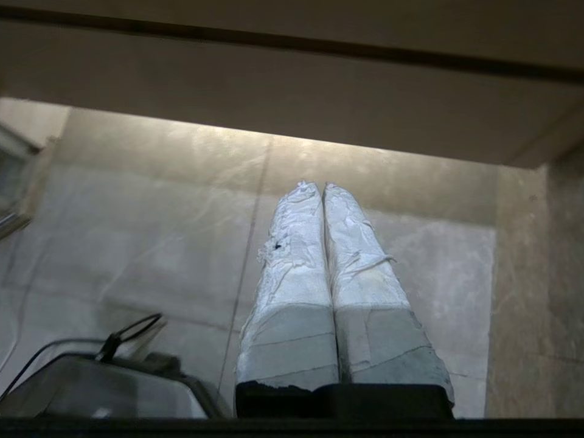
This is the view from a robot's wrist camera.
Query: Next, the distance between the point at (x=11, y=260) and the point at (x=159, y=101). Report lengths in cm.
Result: 60.6
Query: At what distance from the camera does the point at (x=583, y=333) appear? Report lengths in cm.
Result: 56.3
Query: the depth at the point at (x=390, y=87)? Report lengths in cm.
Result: 56.2
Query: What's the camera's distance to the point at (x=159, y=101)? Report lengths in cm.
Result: 73.5
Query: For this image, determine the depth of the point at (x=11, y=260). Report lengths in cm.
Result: 97.1
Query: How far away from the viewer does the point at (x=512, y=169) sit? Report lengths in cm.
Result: 87.5
